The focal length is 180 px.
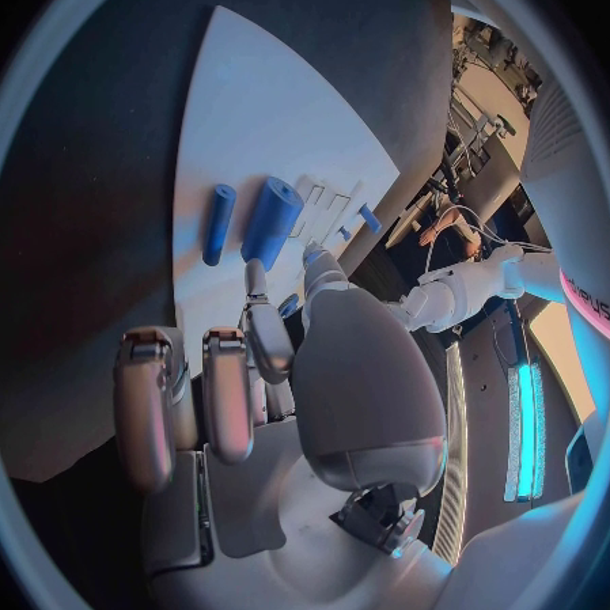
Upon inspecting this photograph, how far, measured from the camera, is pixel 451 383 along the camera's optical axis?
2.125 meters

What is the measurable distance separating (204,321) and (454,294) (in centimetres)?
47.1

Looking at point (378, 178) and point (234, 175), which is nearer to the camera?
point (234, 175)

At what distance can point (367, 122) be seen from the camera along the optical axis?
150mm

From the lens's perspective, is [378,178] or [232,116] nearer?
[232,116]

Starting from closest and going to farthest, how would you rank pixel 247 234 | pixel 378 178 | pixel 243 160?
pixel 243 160
pixel 247 234
pixel 378 178

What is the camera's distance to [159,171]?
2.70 inches

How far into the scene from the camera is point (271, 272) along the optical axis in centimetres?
24.7

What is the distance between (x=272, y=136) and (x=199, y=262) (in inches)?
3.83

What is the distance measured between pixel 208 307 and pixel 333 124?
0.196 m

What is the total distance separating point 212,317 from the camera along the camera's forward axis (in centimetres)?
21.3

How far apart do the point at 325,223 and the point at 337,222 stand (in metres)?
0.056

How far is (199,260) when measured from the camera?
13.4 cm

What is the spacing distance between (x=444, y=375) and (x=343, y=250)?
2900mm

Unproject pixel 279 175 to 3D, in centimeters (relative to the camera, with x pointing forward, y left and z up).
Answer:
(13.4, 2.0, 8.4)

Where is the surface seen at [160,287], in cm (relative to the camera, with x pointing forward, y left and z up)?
(12.0, 11.6, 1.3)

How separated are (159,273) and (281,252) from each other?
0.475 feet

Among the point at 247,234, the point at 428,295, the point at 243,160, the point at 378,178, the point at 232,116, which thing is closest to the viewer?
the point at 232,116

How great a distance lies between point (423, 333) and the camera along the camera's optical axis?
2.269 m

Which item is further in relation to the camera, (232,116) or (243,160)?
(243,160)

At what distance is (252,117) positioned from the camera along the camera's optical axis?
83mm

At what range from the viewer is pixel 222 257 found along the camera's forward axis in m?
0.154

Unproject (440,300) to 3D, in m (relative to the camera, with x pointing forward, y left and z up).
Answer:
(0.317, -0.279, 0.009)
